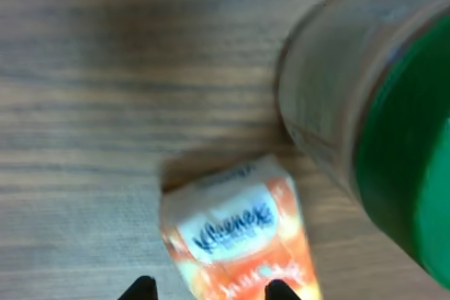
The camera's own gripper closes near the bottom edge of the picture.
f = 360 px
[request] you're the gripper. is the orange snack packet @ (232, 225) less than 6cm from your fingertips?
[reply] yes
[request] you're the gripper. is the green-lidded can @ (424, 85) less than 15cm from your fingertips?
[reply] yes
